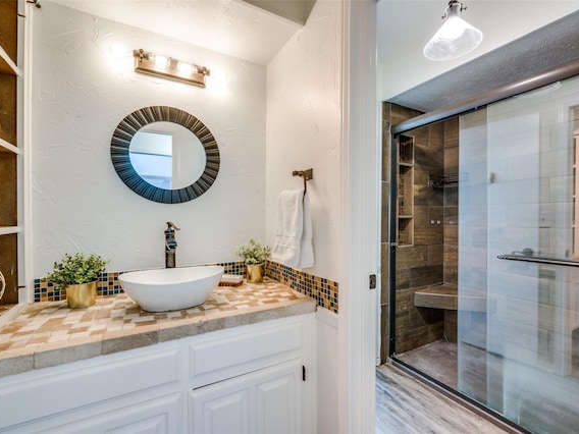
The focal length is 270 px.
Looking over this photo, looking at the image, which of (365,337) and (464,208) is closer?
(365,337)

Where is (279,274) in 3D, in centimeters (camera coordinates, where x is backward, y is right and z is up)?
(-161, -6, -35)

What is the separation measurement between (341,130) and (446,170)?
74.9 inches

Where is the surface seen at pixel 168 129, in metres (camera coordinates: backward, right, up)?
(-1.52, -0.69, 0.50)

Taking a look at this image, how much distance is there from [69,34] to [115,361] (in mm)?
1522

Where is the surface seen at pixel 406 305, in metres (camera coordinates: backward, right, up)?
(-2.35, 1.02, -0.77)

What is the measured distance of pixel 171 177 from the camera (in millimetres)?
1527

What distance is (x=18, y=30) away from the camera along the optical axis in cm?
118

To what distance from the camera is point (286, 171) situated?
157 centimetres

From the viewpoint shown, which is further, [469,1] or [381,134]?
[381,134]

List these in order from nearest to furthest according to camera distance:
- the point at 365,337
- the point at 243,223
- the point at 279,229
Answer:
the point at 365,337 → the point at 279,229 → the point at 243,223

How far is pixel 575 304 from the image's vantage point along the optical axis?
70.1 inches

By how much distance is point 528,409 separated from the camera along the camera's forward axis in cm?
167

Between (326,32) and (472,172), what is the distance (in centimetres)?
184

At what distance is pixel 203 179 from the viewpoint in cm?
160

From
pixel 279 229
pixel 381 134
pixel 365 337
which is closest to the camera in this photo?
pixel 365 337

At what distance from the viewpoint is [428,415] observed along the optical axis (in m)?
1.67

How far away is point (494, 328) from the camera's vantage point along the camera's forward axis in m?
2.10

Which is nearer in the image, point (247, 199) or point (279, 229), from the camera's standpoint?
point (279, 229)

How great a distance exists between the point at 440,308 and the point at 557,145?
148cm

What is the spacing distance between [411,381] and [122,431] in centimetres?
191

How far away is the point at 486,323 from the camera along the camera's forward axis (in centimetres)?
215

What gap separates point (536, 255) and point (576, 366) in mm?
708
